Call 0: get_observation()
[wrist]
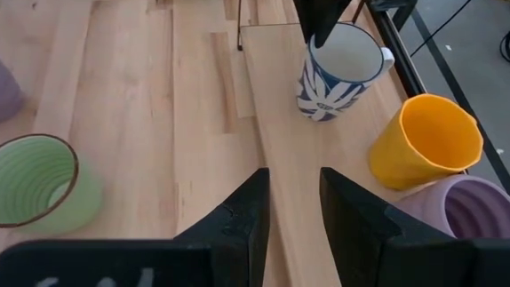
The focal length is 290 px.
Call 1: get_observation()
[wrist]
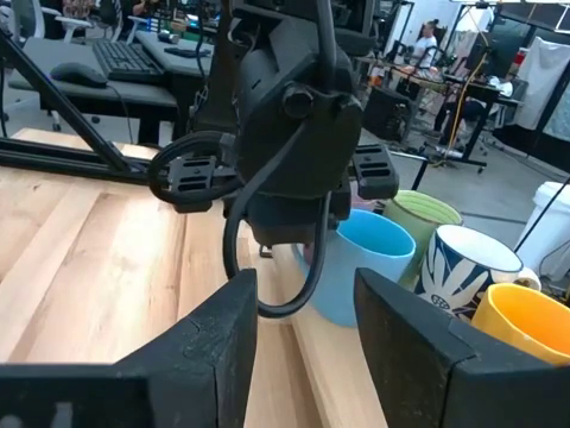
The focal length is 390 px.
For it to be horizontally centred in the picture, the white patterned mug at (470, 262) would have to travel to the left.
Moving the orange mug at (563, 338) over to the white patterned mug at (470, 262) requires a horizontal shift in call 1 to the left.
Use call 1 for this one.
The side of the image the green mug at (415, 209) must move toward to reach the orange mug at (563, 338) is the right.
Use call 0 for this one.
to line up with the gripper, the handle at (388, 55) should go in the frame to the left.
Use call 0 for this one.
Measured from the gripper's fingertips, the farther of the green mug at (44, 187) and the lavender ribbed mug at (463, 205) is the green mug.
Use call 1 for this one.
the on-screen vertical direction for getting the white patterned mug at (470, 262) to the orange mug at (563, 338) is down
